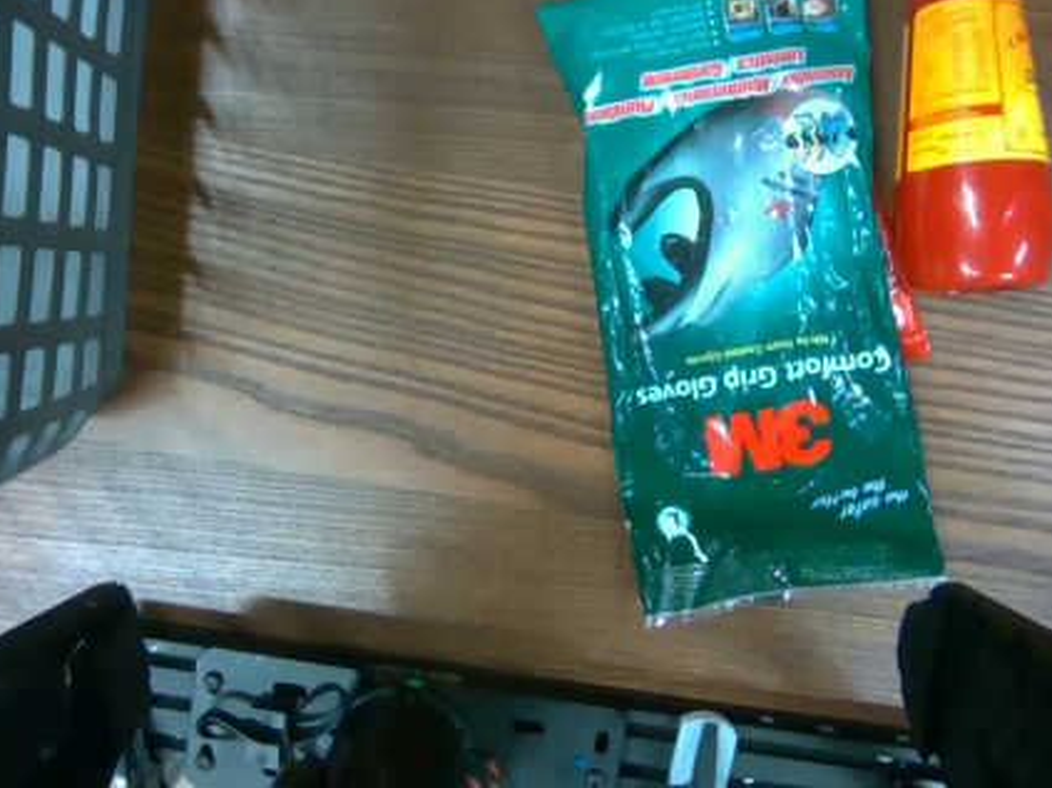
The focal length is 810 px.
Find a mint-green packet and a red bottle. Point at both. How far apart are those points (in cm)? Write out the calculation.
Mint-green packet: pixel (715, 53), depth: about 34.0 cm
Red bottle: pixel (973, 187), depth: about 32.3 cm
Offset across the image: about 11.7 cm
Depth offset = 34.0 - 32.3 = 1.7 cm
Distance = sqrt(offset across the image^2 + depth offset^2) = sqrt(11.7^2 + 1.7^2) = 11.8 cm
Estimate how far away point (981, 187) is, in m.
0.323
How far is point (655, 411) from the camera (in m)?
0.372
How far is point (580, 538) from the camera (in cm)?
38.9
